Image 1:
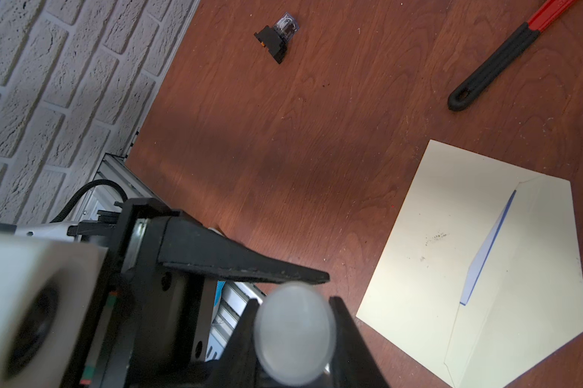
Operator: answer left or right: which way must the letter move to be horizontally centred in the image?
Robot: left
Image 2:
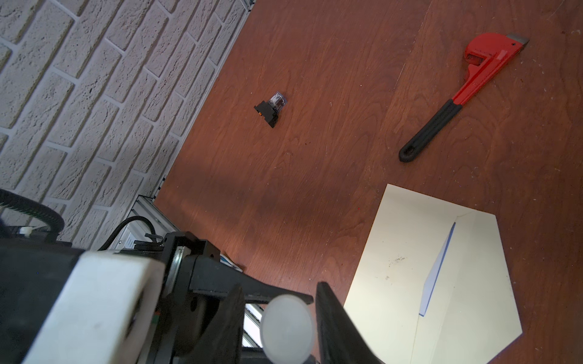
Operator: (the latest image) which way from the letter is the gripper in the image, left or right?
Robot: left
